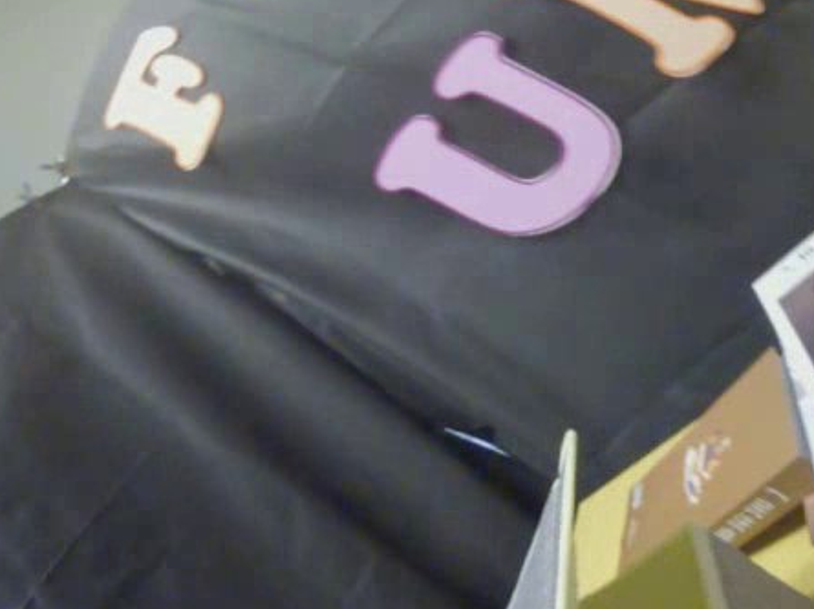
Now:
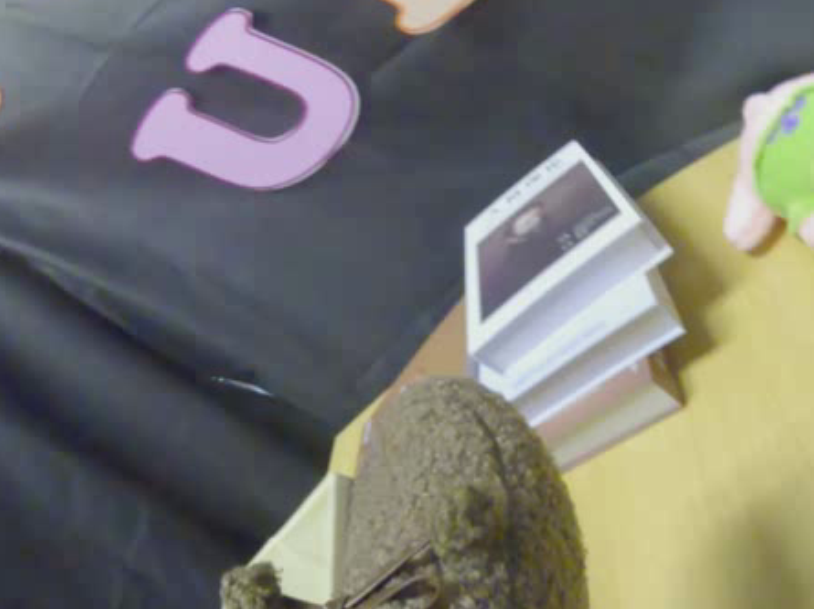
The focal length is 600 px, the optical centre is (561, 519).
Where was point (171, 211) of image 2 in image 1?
[415, 248]
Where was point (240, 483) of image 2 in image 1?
[475, 541]
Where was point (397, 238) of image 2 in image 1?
[654, 296]
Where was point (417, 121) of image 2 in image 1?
[673, 171]
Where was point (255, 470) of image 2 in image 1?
[491, 530]
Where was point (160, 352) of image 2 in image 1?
[395, 396]
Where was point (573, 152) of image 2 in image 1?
out of view
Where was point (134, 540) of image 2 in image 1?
[354, 584]
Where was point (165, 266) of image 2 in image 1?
[406, 307]
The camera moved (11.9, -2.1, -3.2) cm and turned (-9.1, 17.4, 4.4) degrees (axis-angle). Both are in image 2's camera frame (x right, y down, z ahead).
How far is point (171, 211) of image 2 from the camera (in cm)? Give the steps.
Match in image 1: (415, 248)
Lens distortion: too large to triangulate
Depth ≈ 70.3 cm
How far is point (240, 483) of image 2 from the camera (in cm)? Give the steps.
Match in image 1: (475, 541)
Lens distortion: too large to triangulate
Depth ≈ 95.0 cm
